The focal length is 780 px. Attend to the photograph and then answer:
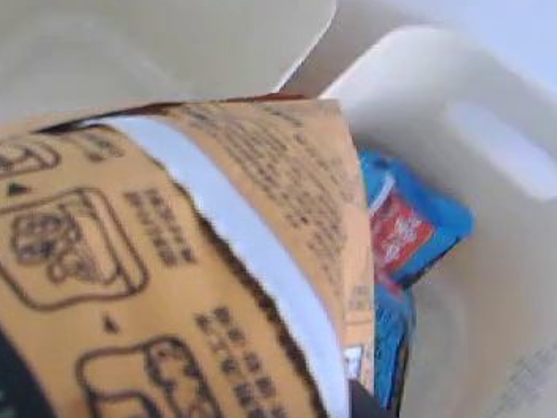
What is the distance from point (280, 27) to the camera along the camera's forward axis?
425 mm

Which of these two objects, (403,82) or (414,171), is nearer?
(403,82)

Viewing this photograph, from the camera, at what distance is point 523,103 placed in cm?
42.9

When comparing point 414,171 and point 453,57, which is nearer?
point 453,57

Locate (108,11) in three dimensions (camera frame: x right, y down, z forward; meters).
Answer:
(-0.111, -0.129, 0.504)

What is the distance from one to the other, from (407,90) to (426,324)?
14.6 cm

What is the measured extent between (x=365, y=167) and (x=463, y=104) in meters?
0.064

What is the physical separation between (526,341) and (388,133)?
0.459ft

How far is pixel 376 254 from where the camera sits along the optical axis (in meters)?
0.446

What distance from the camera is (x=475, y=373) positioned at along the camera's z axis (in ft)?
1.543

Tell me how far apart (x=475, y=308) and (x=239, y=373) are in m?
0.442

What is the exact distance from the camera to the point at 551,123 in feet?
1.407

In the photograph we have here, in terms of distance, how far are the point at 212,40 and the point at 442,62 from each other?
138mm

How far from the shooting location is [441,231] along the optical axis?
18.08 inches

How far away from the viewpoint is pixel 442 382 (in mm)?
472

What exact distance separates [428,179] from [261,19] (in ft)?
0.460

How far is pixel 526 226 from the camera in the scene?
1.521 feet

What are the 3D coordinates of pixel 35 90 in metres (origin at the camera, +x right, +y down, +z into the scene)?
(-0.150, -0.073, 0.470)

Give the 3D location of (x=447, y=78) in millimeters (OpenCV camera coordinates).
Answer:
(91, -71, 437)

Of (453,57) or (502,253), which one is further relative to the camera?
(502,253)

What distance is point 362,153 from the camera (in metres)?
0.452
